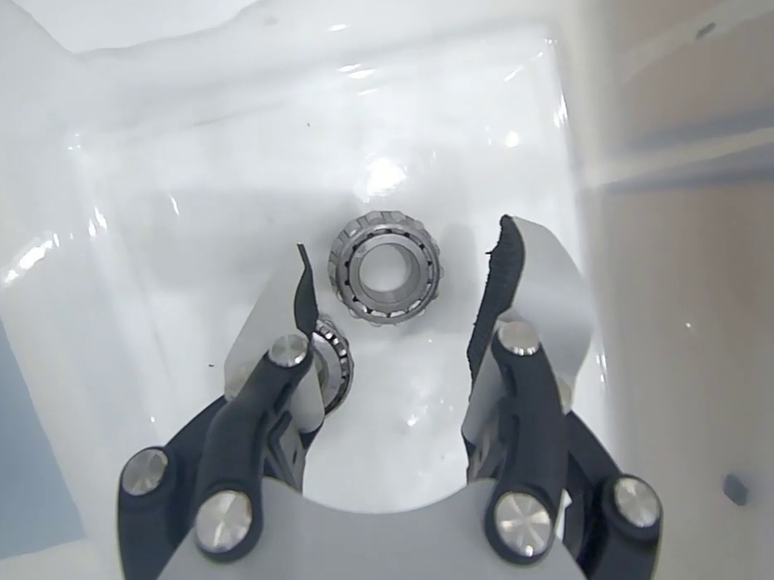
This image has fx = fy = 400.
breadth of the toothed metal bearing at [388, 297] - 4 cm
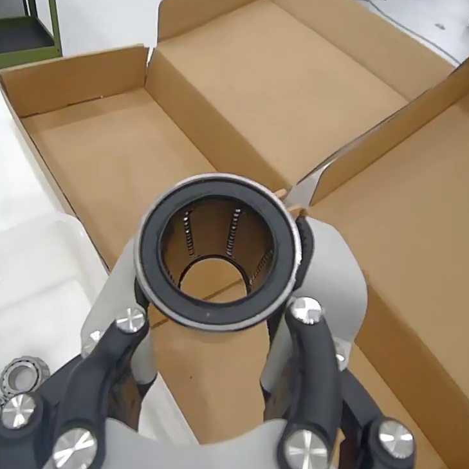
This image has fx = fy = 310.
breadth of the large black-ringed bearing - 5 cm
